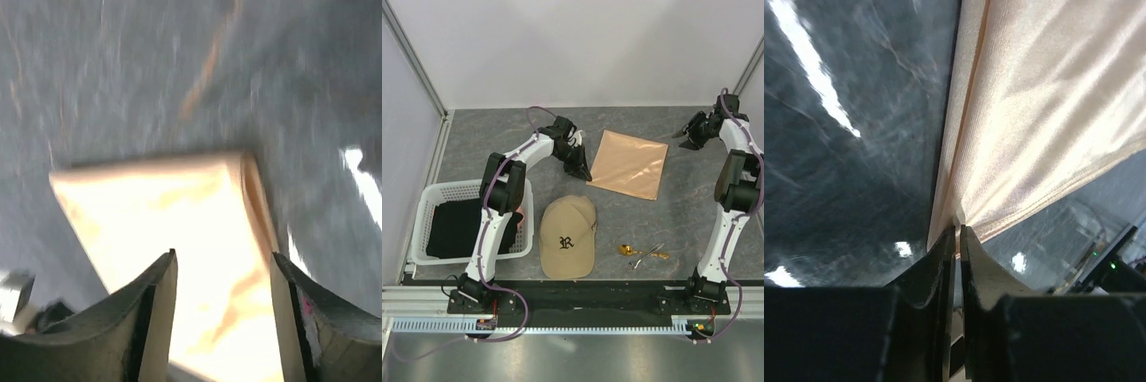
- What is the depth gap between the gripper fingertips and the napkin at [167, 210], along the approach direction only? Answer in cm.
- 9.5 cm
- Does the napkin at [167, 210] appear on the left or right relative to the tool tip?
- left
